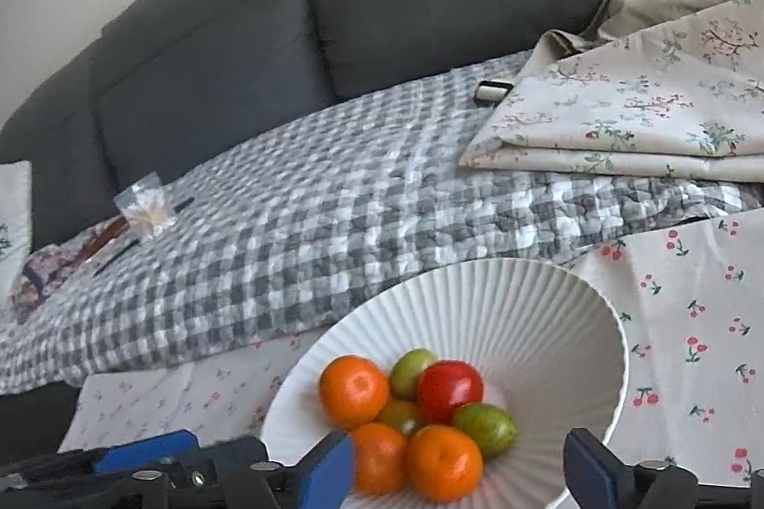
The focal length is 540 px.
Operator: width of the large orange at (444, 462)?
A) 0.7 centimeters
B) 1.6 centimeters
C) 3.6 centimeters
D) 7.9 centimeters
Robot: C
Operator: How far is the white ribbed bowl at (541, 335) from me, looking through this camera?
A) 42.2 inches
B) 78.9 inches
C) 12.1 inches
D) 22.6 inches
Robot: C
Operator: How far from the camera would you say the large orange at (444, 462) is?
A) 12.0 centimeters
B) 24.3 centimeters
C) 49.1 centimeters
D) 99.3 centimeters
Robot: B
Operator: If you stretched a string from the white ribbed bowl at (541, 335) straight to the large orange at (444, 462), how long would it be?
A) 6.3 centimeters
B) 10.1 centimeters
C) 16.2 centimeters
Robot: B
